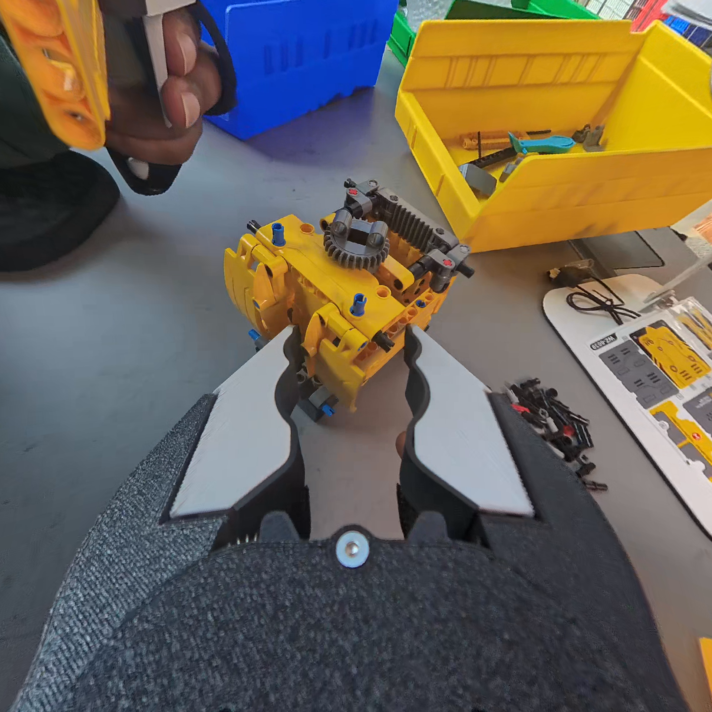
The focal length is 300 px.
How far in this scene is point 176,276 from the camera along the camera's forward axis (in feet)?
0.754

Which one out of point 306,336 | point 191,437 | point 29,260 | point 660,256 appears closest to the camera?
point 191,437

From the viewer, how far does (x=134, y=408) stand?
0.590 ft

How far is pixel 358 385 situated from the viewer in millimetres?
133

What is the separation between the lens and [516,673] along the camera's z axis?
0.039 metres

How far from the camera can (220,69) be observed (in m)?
0.150

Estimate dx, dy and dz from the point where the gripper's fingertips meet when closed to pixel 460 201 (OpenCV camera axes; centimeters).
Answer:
(9.0, -11.9, 10.5)

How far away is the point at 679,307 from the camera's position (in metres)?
0.298

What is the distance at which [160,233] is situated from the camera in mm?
248

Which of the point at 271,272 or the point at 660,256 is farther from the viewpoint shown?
the point at 660,256

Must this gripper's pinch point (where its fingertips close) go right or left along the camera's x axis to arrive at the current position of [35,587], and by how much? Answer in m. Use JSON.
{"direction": "left", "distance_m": 0.146}

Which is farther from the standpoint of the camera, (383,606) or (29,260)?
(29,260)

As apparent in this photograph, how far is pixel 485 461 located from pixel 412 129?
1.165 feet

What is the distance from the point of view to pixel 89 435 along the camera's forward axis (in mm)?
169

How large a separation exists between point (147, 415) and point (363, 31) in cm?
48.0

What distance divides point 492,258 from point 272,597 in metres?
0.326

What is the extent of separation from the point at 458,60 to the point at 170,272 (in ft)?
1.182

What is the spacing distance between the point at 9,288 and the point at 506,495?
31.1cm

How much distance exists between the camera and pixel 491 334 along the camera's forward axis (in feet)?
0.830

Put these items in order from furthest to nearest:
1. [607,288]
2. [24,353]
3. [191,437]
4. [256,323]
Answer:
[607,288]
[24,353]
[256,323]
[191,437]

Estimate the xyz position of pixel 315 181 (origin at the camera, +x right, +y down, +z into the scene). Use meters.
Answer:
(-0.043, -0.184, 0.315)

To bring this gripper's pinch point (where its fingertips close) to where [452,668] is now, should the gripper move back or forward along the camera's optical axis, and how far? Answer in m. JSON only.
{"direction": "back", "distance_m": 0.113}

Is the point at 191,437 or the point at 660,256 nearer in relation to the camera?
the point at 191,437

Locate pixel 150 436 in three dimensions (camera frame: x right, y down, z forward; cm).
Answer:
(-11.9, 4.7, 17.4)

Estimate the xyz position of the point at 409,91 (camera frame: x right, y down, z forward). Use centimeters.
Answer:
(5.9, -29.0, 32.7)

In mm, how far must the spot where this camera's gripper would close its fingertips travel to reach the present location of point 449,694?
129

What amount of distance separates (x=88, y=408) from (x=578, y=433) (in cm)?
32.2
